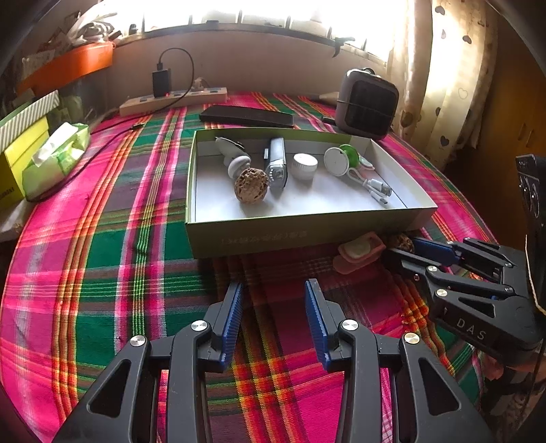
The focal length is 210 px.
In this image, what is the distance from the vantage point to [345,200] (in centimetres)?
20.8

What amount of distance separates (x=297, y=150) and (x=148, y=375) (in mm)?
263

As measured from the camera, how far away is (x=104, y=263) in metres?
0.124

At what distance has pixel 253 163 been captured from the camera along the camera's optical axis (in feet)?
0.740

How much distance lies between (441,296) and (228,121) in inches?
13.80

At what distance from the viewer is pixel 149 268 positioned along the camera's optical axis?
0.131 meters

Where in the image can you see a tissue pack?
[55, 153]

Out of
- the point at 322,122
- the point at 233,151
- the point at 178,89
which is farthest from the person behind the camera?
the point at 178,89

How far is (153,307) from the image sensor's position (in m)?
0.114

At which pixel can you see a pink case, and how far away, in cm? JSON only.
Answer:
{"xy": [360, 250], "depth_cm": 13.9}

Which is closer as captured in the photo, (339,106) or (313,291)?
(313,291)

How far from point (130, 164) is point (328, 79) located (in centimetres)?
62.1

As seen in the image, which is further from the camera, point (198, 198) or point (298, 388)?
point (198, 198)

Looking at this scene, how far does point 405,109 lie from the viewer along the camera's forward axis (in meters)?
0.426

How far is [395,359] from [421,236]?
18.7 centimetres

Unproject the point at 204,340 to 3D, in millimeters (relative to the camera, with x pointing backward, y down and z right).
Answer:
(-72, 43, -27)

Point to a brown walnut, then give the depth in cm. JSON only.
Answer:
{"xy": [251, 186], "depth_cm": 16.3}

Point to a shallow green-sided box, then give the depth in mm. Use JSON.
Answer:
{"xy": [307, 232], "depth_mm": 143}

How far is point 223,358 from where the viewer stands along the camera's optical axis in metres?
0.066

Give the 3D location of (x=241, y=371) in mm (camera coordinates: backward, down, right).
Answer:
(-99, 79, -18)

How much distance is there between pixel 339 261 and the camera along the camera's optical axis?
152 mm
